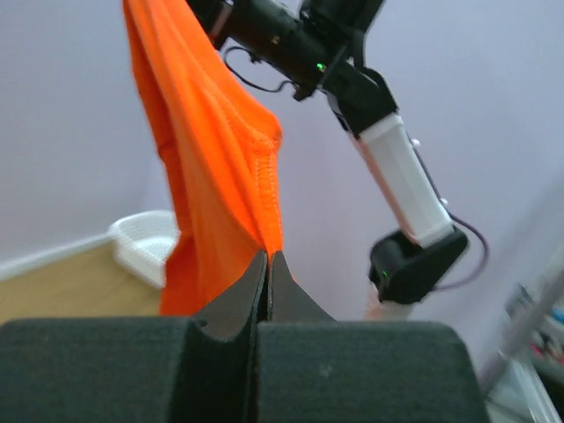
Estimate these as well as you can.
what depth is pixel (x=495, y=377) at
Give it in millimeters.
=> The camera is 773 millimeters from pixel (x=495, y=377).
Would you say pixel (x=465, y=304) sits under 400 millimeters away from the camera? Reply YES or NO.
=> NO
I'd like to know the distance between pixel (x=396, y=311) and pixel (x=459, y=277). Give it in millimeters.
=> About 415 millimeters.
